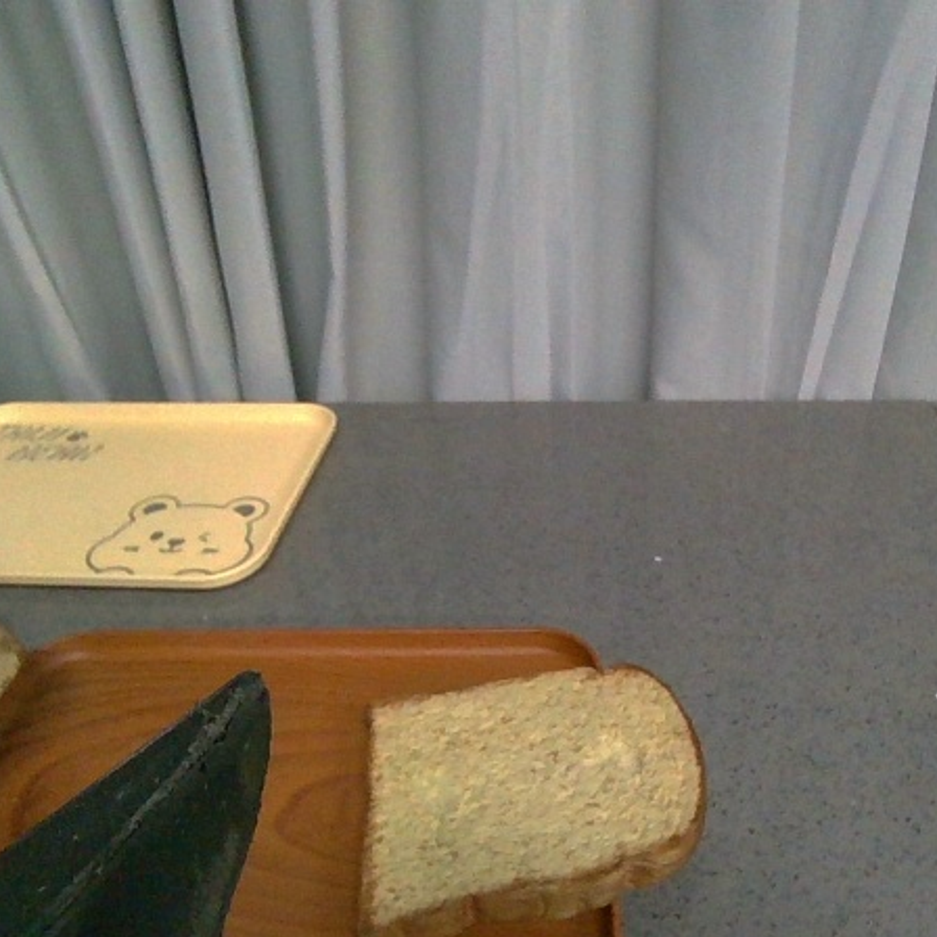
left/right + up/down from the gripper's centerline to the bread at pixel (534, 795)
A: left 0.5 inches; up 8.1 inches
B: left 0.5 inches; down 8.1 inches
B
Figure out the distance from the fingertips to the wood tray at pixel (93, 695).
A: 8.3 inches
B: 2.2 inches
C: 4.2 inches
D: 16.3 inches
D
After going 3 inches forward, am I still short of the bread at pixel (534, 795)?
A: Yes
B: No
A
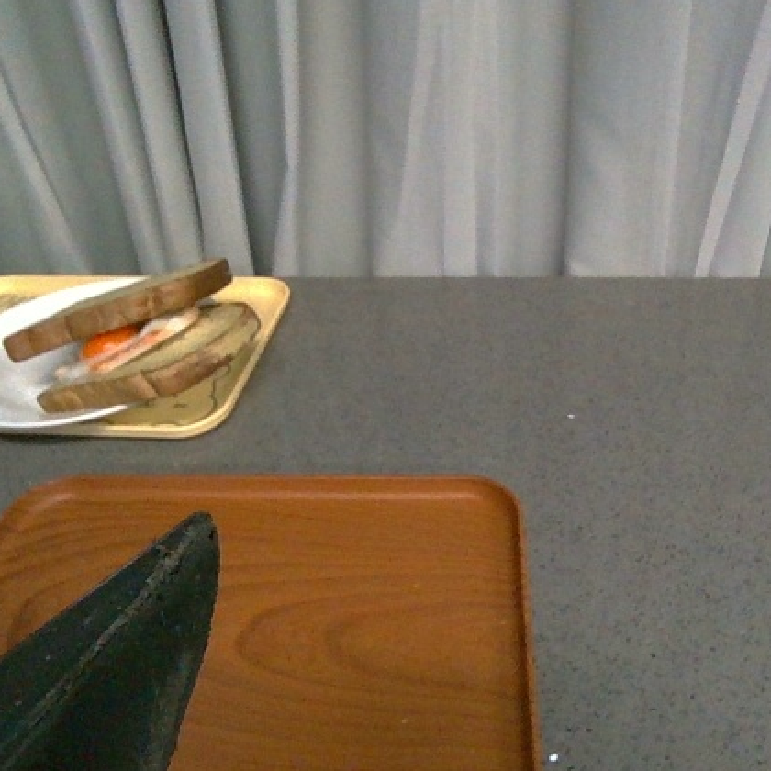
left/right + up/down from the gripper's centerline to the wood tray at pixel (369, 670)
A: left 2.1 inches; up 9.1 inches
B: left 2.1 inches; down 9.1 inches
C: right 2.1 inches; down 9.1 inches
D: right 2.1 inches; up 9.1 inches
B
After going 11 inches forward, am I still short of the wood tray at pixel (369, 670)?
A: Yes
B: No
B
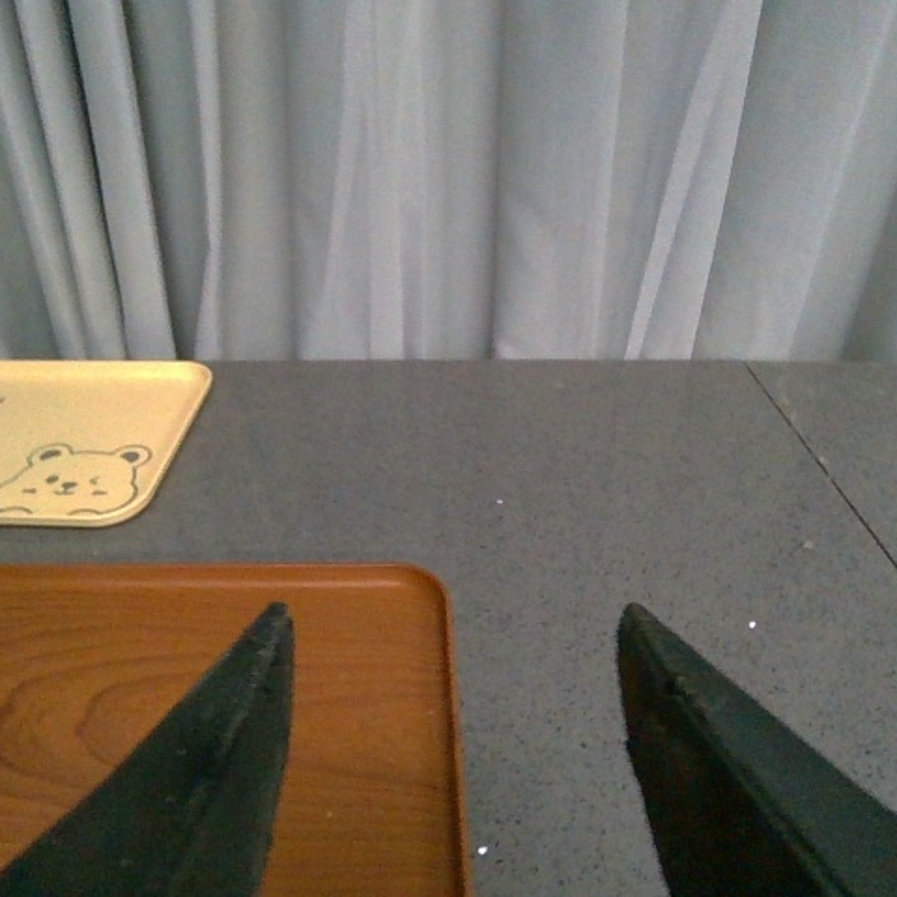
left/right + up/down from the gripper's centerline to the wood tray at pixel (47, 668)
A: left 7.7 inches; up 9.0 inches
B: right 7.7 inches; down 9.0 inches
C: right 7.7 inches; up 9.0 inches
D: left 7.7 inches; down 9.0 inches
D
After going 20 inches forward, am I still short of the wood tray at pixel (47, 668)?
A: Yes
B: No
B
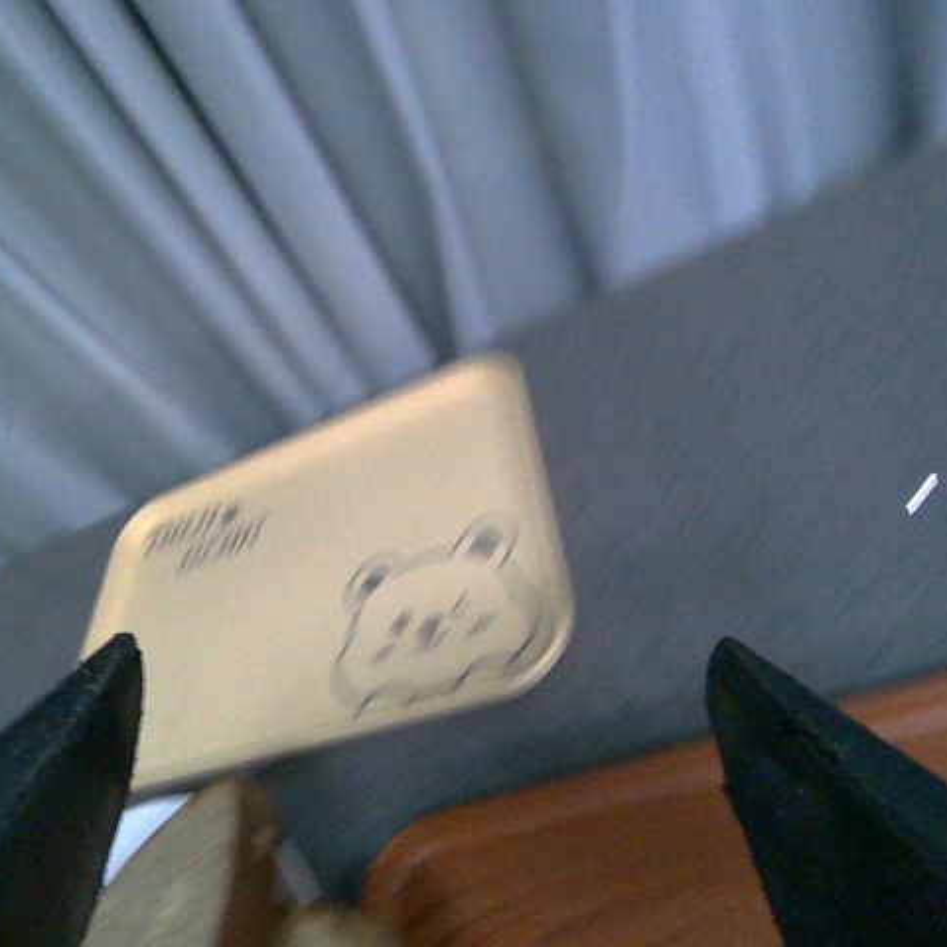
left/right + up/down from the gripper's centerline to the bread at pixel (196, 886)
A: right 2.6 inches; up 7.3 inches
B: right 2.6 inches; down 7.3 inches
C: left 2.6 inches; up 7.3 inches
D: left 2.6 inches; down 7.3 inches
D
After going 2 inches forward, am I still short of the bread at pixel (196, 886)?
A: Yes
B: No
A
